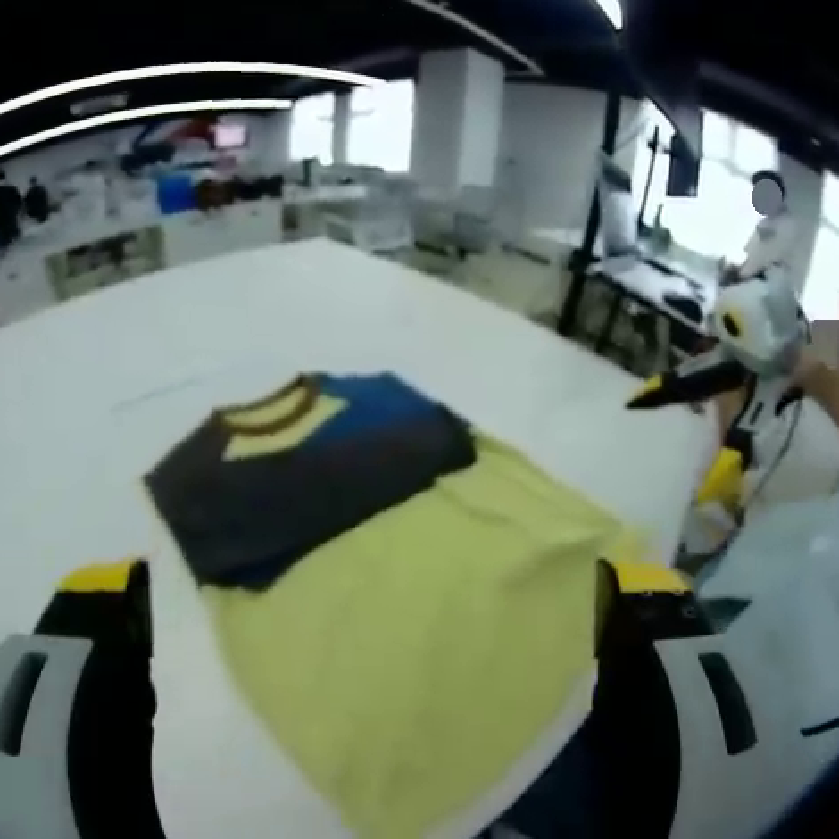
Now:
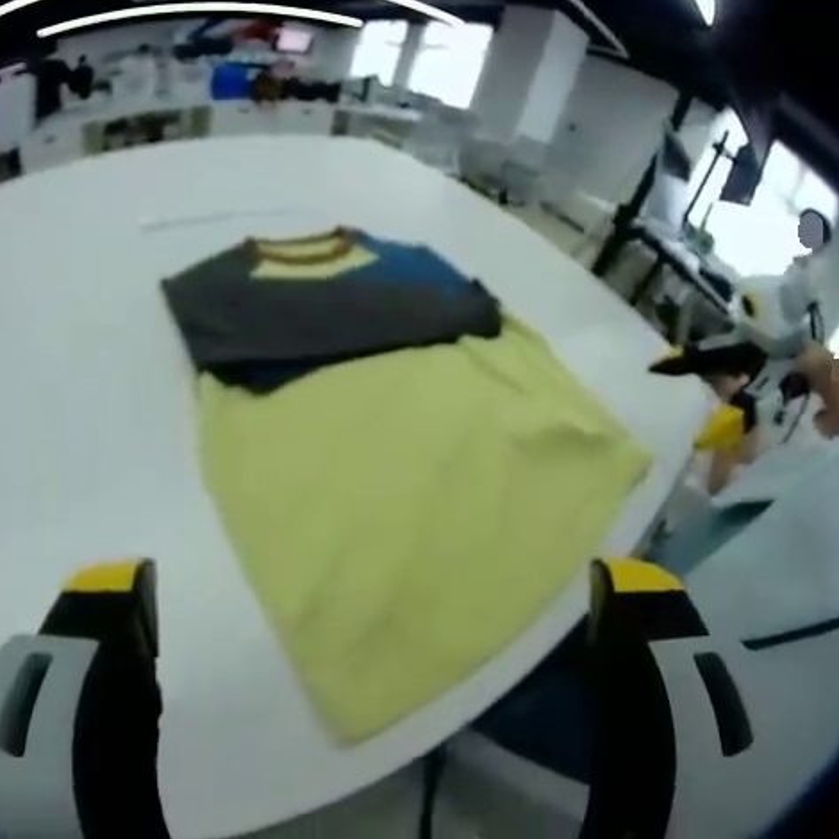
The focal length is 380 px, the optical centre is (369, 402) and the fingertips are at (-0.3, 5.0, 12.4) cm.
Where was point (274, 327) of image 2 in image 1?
[257, 519]
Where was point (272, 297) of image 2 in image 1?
[249, 481]
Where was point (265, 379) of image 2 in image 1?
[260, 575]
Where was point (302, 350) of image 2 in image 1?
[288, 542]
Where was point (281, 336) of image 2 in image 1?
[265, 529]
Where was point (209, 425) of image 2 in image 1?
[221, 636]
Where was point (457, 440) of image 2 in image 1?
[447, 596]
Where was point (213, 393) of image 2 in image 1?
[217, 601]
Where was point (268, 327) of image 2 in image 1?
[252, 520]
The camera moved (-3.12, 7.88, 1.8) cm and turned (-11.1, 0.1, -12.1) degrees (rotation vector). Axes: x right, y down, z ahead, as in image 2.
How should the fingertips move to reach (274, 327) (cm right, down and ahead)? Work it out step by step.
In image 1: (257, 519)
Lens distortion: too large to triangulate
Depth ≈ 29.7 cm
Right of the camera ≈ -7.7 cm
Down from the camera ≈ -6.1 cm
From the fingertips = (right, down, depth) − fingertips = (-7.7, -6.1, 29.7) − (-0.3, 5.0, 12.4) = (-7.4, -11.1, 17.3) cm
Between the fingers? no
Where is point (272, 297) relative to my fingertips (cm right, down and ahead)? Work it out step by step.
In image 1: (249, 481)
Lens distortion: too large to triangulate
Depth ≈ 32.7 cm
Right of the camera ≈ -8.8 cm
Down from the camera ≈ -9.6 cm
From the fingertips = (right, down, depth) − fingertips = (-8.8, -9.6, 32.7) − (-0.3, 5.0, 12.4) = (-8.5, -14.6, 20.3) cm
Between the fingers? no
